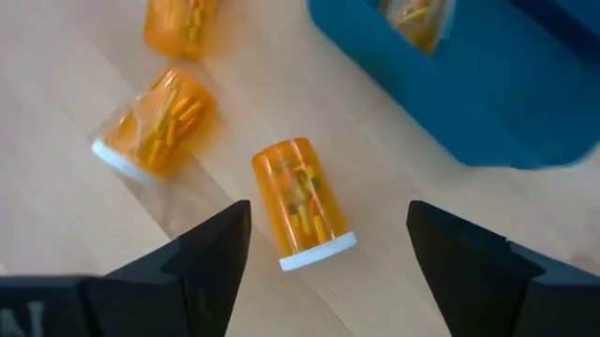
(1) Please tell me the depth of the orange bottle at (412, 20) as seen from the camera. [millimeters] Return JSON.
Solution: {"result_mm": 187}
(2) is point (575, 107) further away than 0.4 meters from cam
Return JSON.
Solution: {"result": false}
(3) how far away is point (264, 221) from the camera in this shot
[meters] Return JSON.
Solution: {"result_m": 0.197}
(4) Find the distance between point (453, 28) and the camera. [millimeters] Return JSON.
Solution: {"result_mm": 214}
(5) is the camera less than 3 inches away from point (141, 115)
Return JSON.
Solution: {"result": false}
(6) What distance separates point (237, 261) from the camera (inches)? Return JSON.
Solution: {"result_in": 3.9}
